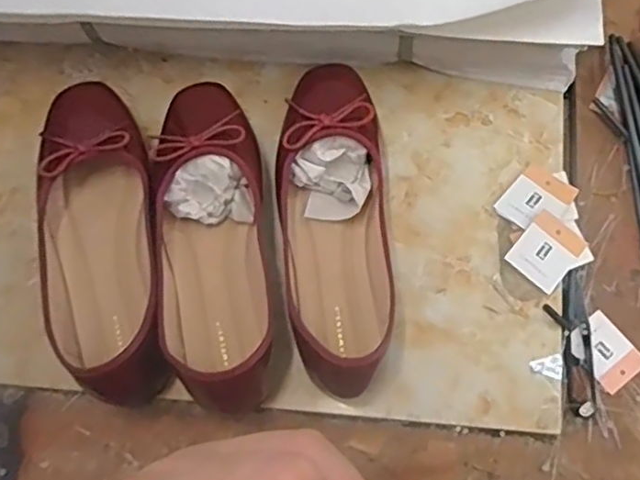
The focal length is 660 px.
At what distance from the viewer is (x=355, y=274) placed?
484 millimetres

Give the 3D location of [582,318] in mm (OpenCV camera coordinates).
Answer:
(197, 59, 475)

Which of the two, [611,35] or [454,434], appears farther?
[611,35]

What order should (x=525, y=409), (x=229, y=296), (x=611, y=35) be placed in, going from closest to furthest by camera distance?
(x=525, y=409)
(x=229, y=296)
(x=611, y=35)

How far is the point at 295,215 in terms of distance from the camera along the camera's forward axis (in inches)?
19.91

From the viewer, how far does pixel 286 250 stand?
0.498 meters

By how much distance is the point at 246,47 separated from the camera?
0.550 meters

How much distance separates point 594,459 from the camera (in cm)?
44.0

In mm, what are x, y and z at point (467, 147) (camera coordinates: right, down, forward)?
(121, -76, 528)

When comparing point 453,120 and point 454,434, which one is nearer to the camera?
point 454,434

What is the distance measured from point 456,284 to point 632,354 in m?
0.138

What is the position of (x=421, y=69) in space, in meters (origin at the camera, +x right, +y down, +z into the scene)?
(0.087, -0.145, 0.553)

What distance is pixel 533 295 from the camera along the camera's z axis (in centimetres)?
47.7

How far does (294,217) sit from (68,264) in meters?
0.168

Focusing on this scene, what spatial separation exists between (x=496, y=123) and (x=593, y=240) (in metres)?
0.123

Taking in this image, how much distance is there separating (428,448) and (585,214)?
0.221 metres

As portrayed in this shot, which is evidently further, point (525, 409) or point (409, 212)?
point (409, 212)

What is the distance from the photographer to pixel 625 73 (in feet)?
1.740

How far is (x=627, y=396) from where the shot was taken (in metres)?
0.453

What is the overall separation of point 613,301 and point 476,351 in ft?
0.384

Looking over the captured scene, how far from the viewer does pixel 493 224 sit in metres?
0.501

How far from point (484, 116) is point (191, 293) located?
0.893 ft

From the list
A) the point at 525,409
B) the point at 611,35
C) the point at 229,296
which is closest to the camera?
the point at 525,409
